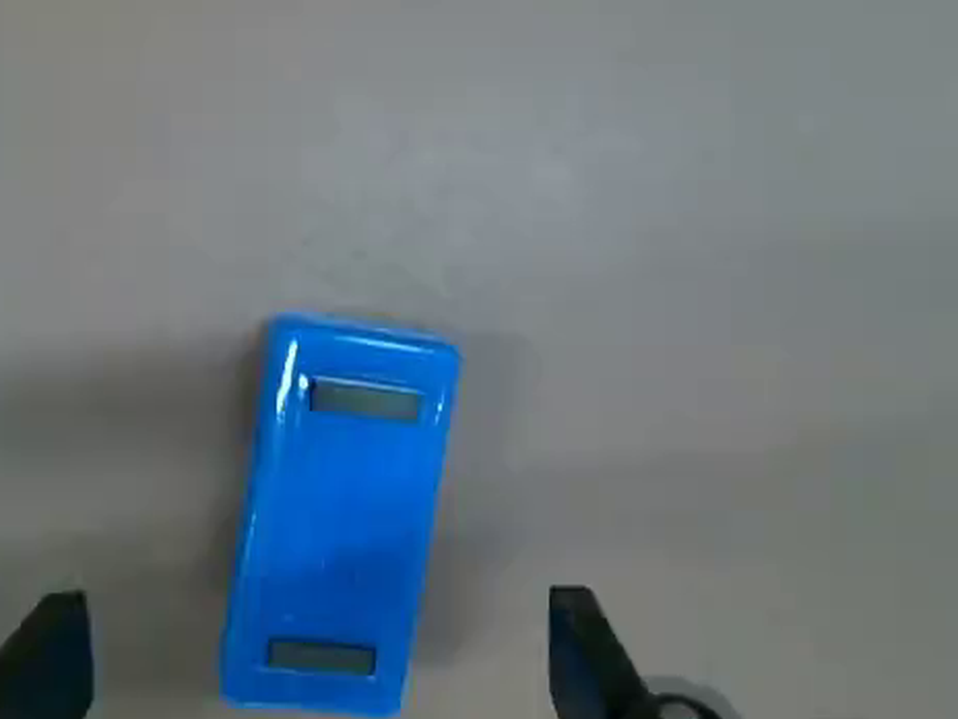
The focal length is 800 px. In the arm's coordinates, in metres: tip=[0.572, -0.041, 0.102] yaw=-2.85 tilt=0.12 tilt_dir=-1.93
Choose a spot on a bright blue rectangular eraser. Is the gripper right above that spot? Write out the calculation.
Bright blue rectangular eraser: at (356, 399)
Going straight down, the gripper lands at: (323, 515)
Offset right in the image ≈ 0.008 m
Offset up in the image ≈ 0.031 m
Image right, in the arm's axes = (cos(yaw), sin(yaw)) = (cos(-2.85), sin(-2.85)) = (-0.958, -0.287)
Image up, in the arm's axes = (-sin(yaw), cos(yaw)) = (0.287, -0.958)
Move = offset right × image right + offset up × image up = 0.008 × (-0.958, -0.287) + 0.031 × (0.287, -0.958) = (0.001, -0.032) m
New position = tip + move = (0.572, -0.041) + (0.001, -0.032) = (0.573, -0.073) m
Length of the move = √(0.001² + (-0.032)²) = 0.032 m
Lined up (within 0.02 m)? 0.032 ≥ 0.02, so no
